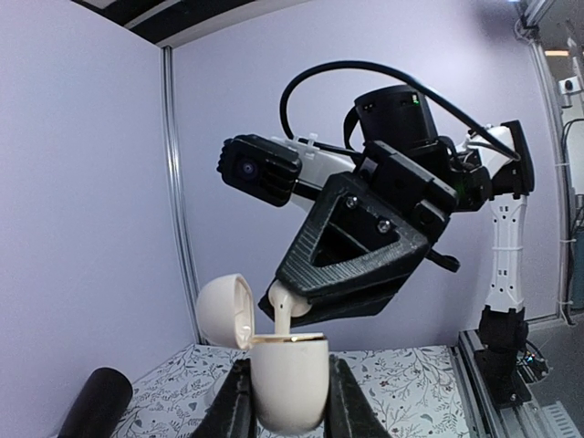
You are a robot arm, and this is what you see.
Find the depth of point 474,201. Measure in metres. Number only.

0.245

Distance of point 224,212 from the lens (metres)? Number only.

0.840

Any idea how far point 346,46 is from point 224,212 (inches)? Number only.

21.4

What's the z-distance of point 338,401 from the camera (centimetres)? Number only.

7.1

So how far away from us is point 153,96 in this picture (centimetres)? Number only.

82.0

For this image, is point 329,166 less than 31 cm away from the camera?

yes

